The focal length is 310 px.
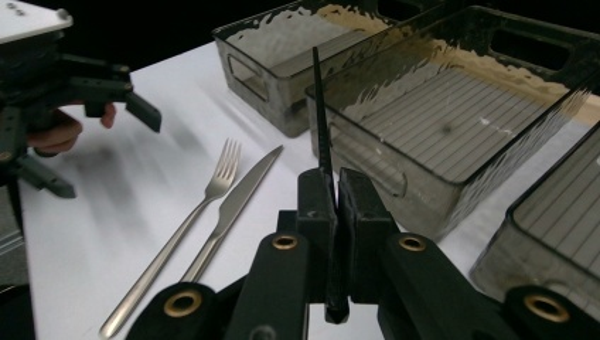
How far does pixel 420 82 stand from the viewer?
0.389 m

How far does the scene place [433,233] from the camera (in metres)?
0.229

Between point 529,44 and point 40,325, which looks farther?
point 529,44

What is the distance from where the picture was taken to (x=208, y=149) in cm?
34.7

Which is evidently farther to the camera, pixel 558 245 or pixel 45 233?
pixel 45 233

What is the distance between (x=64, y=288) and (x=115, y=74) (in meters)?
0.193

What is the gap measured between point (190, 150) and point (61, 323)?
189mm

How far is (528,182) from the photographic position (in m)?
0.274

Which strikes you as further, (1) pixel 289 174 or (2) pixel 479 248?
(1) pixel 289 174

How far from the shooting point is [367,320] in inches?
8.24

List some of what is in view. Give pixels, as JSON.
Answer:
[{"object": "chopstick", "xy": [320, 121]}]

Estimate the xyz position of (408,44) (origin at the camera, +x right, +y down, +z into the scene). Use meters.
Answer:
(0.117, -0.135, 0.329)

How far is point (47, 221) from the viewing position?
298 mm

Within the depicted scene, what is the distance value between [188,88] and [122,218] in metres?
0.219

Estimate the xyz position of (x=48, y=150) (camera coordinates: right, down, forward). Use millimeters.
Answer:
(-245, -19, 298)

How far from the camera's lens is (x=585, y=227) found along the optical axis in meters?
0.238

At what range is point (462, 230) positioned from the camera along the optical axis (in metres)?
0.247

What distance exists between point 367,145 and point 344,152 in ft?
0.120
